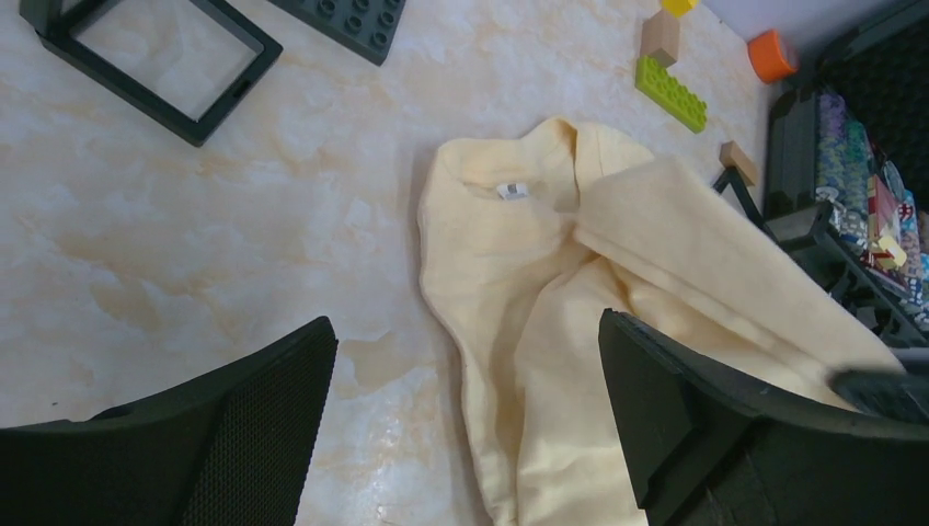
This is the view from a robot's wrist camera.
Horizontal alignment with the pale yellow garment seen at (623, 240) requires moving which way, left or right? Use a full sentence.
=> With the gripper as reference, the pale yellow garment seen at (623, 240) sits to the right.
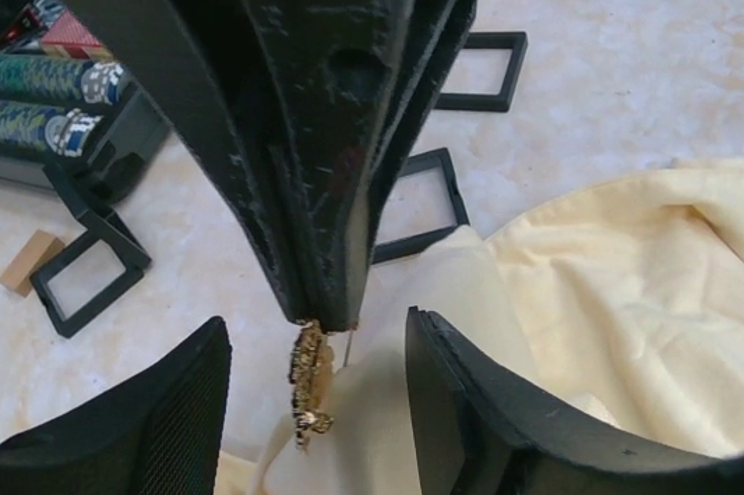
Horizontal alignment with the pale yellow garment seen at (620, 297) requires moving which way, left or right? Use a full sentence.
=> With the gripper as reference, the pale yellow garment seen at (620, 297) sits to the right.
